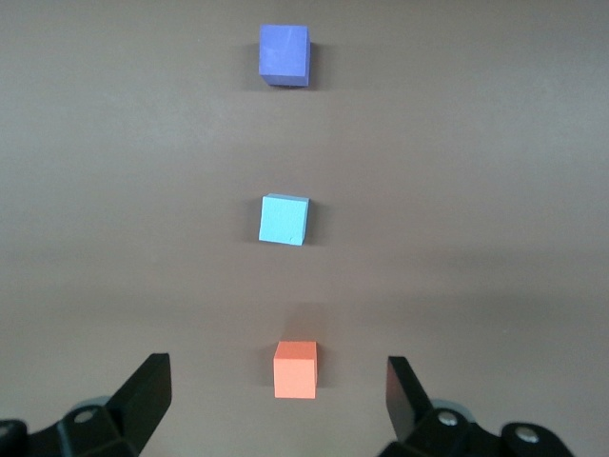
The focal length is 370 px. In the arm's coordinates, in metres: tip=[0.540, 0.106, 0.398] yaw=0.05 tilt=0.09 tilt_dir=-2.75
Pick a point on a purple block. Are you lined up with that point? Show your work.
Purple block: at (284, 55)
Where the gripper would land: (318, 231)
Error right in the image: about -0.036 m
Error up in the image: about 0.232 m
Image right, in the arm's axes = (cos(yaw), sin(yaw)) = (cos(0.05), sin(0.05)) = (0.999, 0.050)
Image up, in the arm's axes = (-sin(yaw), cos(yaw)) = (-0.050, 0.999)
Move = error right * image right + error up * image up = -0.036 * (0.999, 0.050) + 0.232 * (-0.050, 0.999) = (-0.048, 0.230) m
New position = tip + move = (0.540, 0.106) + (-0.048, 0.230) = (0.492, 0.336) m
Length of the move = sqrt((-0.048)^2 + 0.230^2) = 0.235 m
Lined up (within 0.02 m)? 0.235 >= 0.02, so no
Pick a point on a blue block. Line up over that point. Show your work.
Blue block: at (284, 219)
Where the gripper would land: (318, 231)
Error right in the image: about -0.040 m
Error up in the image: about 0.027 m
Image right, in the arm's axes = (cos(yaw), sin(yaw)) = (cos(0.05), sin(0.05)) = (0.999, 0.050)
Image up, in the arm's axes = (-sin(yaw), cos(yaw)) = (-0.050, 0.999)
Move = error right * image right + error up * image up = -0.040 * (0.999, 0.050) + 0.027 * (-0.050, 0.999) = (-0.041, 0.025) m
New position = tip + move = (0.540, 0.106) + (-0.041, 0.025) = (0.499, 0.131) m
Length of the move = sqrt((-0.041)^2 + 0.025^2) = 0.048 m
Lined up before moving (within 0.02 m)? 0.048 >= 0.02, so no
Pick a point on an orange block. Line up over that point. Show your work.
Orange block: at (294, 369)
Where the gripper would land: (318, 231)
Error right in the image: about -0.034 m
Error up in the image: about -0.195 m
Image right, in the arm's axes = (cos(yaw), sin(yaw)) = (cos(0.05), sin(0.05)) = (0.999, 0.050)
Image up, in the arm's axes = (-sin(yaw), cos(yaw)) = (-0.050, 0.999)
Move = error right * image right + error up * image up = -0.034 * (0.999, 0.050) + (-0.195) * (-0.050, 0.999) = (-0.024, -0.197) m
New position = tip + move = (0.540, 0.106) + (-0.024, -0.197) = (0.516, -0.091) m
Length of the move = sqrt((-0.024)^2 + (-0.197)^2) = 0.198 m
Lined up before moving (within 0.02 m)? 0.198 >= 0.02, so no
